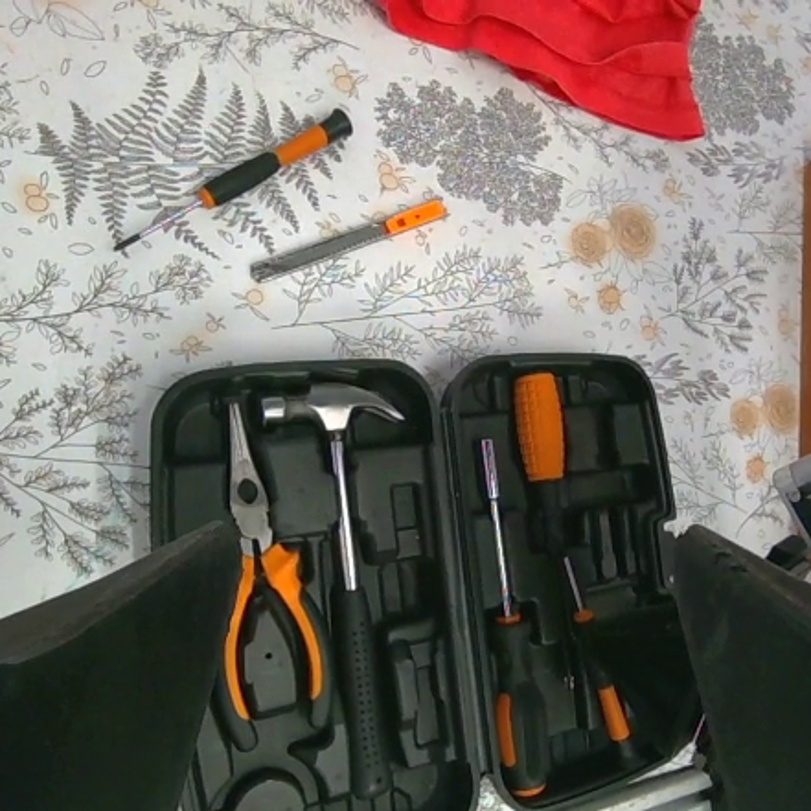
- Is the loose screwdriver at (238, 175) less or more of a hazard to an arm working on the right side of the view than to one on the left?
- less
- If I pad the canvas so the red cloth at (596, 46) ends up centred, which side needs no padding, left or right?
- left
